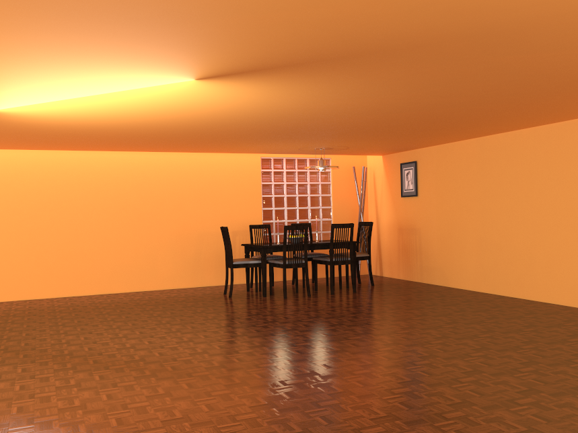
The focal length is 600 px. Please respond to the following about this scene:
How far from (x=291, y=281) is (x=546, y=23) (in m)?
5.99

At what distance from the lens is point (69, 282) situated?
7212mm

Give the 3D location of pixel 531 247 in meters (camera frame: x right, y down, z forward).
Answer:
(2.41, 0.30, 5.89)

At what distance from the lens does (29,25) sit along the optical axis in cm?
243

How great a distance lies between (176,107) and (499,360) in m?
2.77

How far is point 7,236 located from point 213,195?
2501mm

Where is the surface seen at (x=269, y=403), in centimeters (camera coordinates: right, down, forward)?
(-10, 91, 292)

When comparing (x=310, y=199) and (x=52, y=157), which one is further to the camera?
(x=310, y=199)

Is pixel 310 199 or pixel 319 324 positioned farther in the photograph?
pixel 310 199

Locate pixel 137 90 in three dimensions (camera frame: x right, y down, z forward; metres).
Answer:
(-0.94, -0.78, 3.71)

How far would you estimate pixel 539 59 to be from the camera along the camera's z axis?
317cm

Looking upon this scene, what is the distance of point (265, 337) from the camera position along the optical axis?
447 cm

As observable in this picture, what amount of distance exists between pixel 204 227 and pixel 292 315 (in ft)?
9.17

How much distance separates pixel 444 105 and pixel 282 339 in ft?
7.03

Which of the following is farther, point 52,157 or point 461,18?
point 52,157

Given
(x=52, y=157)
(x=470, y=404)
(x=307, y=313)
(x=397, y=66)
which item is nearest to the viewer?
(x=470, y=404)

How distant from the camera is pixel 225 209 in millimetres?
7962

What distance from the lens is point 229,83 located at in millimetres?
3579

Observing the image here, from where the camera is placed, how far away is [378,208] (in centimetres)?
854

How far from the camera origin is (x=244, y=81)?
3535mm

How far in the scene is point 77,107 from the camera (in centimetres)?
424

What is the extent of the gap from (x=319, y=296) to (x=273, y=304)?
71 cm

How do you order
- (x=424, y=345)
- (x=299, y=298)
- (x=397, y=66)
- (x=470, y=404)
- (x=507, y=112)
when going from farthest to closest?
1. (x=299, y=298)
2. (x=507, y=112)
3. (x=424, y=345)
4. (x=397, y=66)
5. (x=470, y=404)
